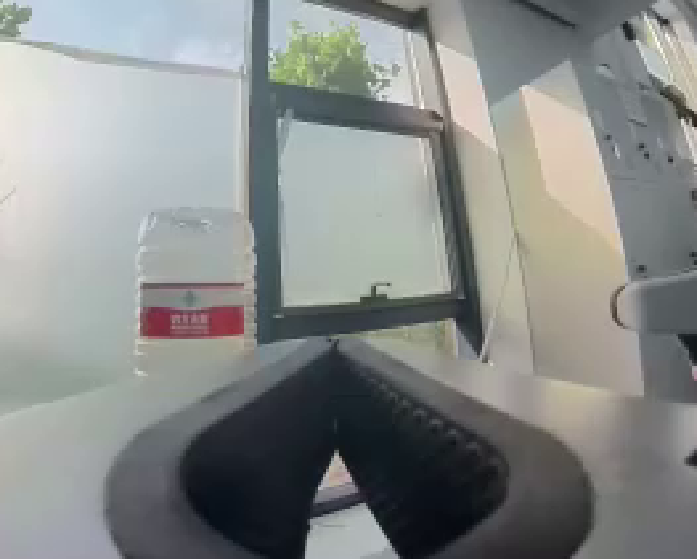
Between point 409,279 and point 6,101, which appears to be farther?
point 409,279

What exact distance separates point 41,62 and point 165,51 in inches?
18.24

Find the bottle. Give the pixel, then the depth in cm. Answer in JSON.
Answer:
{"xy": [192, 290], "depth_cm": 72.2}

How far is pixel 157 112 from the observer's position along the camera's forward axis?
4.027 feet

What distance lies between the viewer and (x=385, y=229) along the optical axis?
1.626 metres

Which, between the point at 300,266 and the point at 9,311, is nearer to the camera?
the point at 9,311

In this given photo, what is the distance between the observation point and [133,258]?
1198mm

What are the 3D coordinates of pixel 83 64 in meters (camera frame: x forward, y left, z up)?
(1.096, 0.950, 0.699)

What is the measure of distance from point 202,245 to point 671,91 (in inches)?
212.75

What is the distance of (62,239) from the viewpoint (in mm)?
1092

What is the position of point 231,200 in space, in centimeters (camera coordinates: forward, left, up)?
(135.2, 41.0, 26.6)

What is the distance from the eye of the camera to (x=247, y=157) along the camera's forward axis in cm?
132.4

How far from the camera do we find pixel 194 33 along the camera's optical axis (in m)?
1.290

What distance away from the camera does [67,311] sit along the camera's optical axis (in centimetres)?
110.2

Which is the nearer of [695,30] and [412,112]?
[412,112]

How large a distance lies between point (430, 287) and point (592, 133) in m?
0.875

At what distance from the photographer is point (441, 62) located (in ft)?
5.734

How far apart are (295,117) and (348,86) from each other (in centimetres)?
36.8
